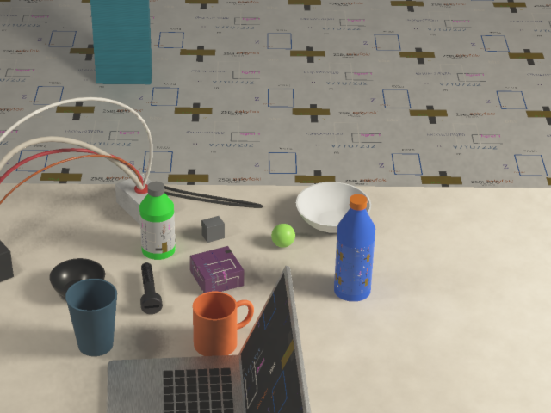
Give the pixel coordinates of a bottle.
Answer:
(355,252)

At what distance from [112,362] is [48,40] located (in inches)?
99.19

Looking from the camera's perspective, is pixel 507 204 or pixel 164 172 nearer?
pixel 507 204

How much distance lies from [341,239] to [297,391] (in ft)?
1.453

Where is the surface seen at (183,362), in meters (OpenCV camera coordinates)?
(-0.153, 0.260, 2.205)

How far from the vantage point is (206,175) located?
12.786 feet

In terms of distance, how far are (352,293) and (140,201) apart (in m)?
0.455

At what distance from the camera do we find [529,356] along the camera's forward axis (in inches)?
88.56

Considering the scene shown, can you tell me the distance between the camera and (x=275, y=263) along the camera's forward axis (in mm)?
2441

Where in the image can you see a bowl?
(74,274)

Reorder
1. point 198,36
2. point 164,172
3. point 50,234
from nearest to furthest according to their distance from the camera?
point 50,234 < point 164,172 < point 198,36

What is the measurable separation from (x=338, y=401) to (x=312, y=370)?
0.274 ft

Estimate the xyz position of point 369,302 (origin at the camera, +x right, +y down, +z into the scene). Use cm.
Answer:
(16.8, 17.1, 235.7)

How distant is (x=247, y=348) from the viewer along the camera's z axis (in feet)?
7.167

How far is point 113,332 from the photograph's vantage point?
222.6 cm

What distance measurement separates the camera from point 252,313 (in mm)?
2262

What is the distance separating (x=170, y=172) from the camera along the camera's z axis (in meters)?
3.905

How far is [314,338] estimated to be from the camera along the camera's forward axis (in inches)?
89.64
